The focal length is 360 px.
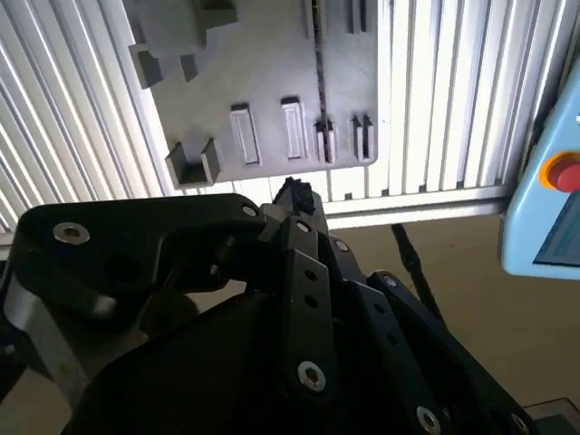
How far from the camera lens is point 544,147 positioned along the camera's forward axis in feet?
1.048

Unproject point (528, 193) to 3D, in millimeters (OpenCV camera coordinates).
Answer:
(229, -22, 339)

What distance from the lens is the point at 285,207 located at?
144 mm

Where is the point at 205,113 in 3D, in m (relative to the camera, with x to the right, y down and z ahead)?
(-0.079, -0.098, 0.338)

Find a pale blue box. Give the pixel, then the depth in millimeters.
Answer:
(543, 226), 357 millimeters

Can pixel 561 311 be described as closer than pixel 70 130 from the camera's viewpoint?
No

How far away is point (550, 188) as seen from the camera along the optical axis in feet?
1.102

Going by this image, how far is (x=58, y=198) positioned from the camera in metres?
0.396

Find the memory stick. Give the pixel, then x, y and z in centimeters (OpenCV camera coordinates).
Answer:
(319, 82), at (2.7, -12.1, 32.1)

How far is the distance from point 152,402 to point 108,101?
35.1cm

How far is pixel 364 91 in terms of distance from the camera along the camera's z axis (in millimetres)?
325

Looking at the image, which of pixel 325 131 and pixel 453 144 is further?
pixel 453 144

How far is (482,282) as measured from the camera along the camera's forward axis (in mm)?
1387

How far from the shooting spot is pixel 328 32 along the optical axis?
0.300 m

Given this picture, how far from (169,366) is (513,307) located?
171.3cm

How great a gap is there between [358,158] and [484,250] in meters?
1.193

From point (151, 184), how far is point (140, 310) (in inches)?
13.44

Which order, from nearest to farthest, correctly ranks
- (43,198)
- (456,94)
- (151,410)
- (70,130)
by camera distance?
(151,410), (456,94), (70,130), (43,198)

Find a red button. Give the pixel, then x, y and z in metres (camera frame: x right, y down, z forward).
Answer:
[564, 171], at (0.240, -0.040, 0.310)

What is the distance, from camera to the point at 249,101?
331 millimetres
